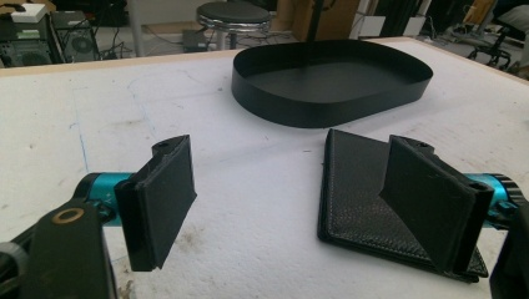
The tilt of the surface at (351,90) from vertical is 90°.
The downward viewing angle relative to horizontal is 38°.
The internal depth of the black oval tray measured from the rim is 2.8 centimetres.
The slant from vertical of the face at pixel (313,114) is 4°.
